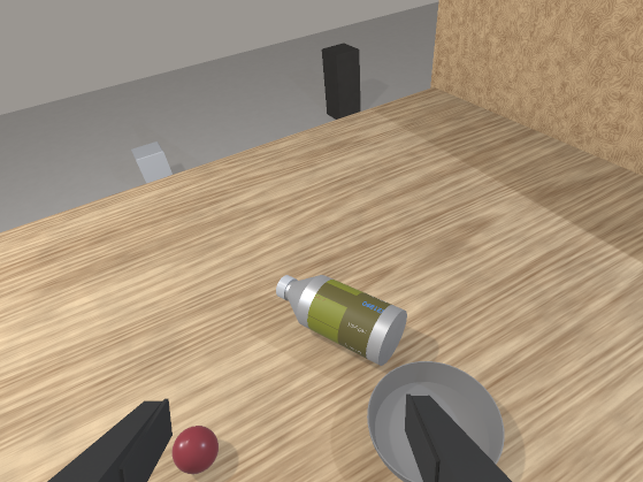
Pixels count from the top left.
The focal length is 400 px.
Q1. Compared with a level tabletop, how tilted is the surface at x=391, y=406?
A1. 0 degrees.

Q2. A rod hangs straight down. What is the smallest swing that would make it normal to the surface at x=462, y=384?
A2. 77 degrees.

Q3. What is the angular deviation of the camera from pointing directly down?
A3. 50 degrees.

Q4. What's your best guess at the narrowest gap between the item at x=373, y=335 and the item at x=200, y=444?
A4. 150 millimeters.

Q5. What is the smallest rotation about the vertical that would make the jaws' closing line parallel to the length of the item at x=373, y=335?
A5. 36 degrees.

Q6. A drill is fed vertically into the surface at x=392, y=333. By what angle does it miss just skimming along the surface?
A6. 1 degree.

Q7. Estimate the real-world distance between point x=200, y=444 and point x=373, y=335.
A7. 196 millimeters.

